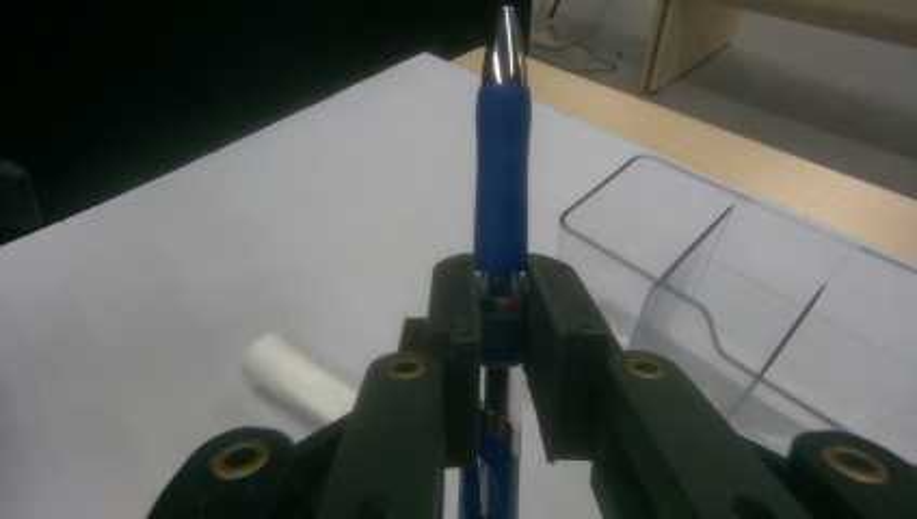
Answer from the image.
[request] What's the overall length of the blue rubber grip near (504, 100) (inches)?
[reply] 1.3 inches.
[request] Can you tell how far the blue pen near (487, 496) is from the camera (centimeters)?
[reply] Depth: 8.8 centimeters.
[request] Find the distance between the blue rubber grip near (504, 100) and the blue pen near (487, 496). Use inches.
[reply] My estimate is 2.8 inches.
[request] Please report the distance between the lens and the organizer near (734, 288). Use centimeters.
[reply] Approximately 20.9 centimeters.
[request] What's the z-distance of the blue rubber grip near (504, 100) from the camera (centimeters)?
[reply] Close to 8.2 centimeters.
